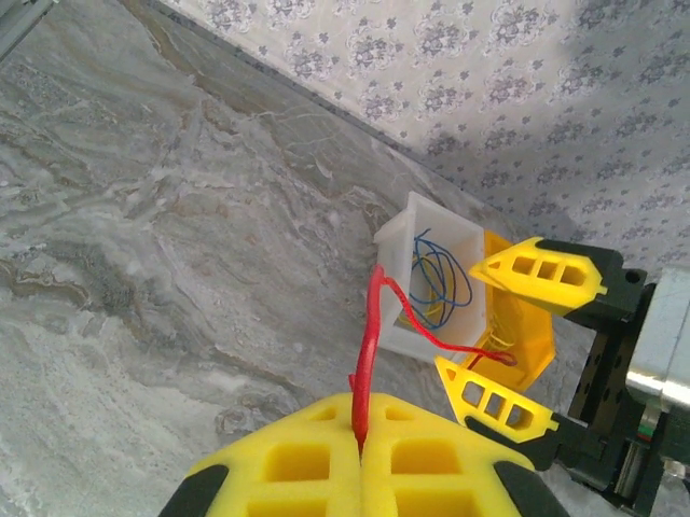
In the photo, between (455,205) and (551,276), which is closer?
(551,276)

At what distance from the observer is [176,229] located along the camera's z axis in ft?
1.39

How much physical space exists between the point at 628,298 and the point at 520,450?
0.08 metres

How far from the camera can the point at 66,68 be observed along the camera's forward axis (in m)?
0.42

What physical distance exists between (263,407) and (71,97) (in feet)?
1.18

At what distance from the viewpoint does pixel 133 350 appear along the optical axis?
36.4cm

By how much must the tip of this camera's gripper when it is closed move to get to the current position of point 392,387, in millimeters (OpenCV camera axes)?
(48, 112, 394)

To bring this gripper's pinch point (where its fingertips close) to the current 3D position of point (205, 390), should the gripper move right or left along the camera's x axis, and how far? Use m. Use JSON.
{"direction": "left", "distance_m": 0.133}

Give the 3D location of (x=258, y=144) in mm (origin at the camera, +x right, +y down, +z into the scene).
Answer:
(-112, -139, 515)

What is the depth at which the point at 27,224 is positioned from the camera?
35.7 cm

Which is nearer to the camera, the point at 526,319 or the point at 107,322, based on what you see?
the point at 107,322

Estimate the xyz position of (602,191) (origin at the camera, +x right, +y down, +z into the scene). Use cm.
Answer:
(41.0, -11.1, 68.2)

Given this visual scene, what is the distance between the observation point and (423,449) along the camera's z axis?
71 mm

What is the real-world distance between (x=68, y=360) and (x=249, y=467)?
0.35 meters

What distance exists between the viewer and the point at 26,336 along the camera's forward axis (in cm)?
32.8

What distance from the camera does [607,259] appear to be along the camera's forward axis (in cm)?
19.2

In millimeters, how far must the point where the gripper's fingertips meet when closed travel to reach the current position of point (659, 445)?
143

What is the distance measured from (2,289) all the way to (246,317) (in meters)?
0.20

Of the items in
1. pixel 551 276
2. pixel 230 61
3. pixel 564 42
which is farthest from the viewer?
pixel 230 61

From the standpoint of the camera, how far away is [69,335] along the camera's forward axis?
344 mm

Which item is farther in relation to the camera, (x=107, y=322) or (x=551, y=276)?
(x=107, y=322)

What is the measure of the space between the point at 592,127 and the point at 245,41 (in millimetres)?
486

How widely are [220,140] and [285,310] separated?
0.21 m

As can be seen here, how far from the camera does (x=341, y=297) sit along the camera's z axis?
1.624 ft

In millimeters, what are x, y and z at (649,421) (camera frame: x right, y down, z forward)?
(118, 64, 165)

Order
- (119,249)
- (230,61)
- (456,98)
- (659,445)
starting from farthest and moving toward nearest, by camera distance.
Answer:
(456,98), (230,61), (119,249), (659,445)

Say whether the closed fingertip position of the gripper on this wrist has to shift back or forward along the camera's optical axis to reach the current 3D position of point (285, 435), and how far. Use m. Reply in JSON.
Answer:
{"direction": "back", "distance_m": 0.021}
